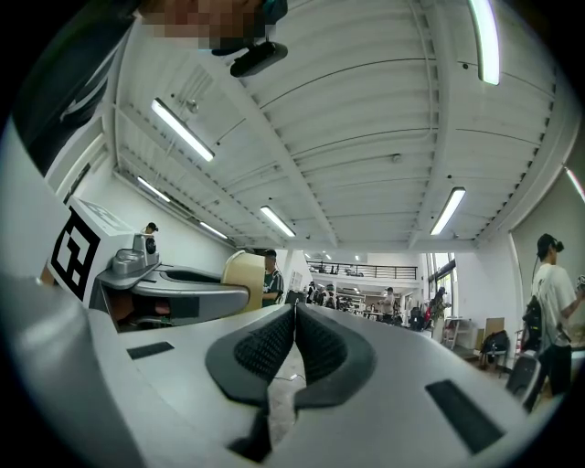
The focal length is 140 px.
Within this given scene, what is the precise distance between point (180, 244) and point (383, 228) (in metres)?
6.489

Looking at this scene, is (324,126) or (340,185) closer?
(324,126)

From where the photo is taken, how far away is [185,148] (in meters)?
2.001

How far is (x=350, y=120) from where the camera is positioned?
4.061 feet

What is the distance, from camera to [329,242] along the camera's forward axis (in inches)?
162.61

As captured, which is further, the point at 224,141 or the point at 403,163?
the point at 224,141

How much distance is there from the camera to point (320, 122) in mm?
1360

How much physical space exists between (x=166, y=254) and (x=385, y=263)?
8726 millimetres

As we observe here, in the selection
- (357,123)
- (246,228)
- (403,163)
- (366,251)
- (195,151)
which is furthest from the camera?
(246,228)

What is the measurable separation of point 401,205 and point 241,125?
290.6 cm

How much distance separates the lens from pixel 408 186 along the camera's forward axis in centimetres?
173.2

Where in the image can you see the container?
[244,270]

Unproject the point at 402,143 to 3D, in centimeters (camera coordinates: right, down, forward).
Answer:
(131.6, -109.1, 123.8)

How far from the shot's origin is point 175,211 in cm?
406.3

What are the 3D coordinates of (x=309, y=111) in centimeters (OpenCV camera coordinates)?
(17.3, -138.7, 126.3)

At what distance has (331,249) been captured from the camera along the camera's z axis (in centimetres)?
406.7

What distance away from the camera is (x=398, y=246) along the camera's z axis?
10.381ft

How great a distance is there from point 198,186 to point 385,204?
429.1 centimetres
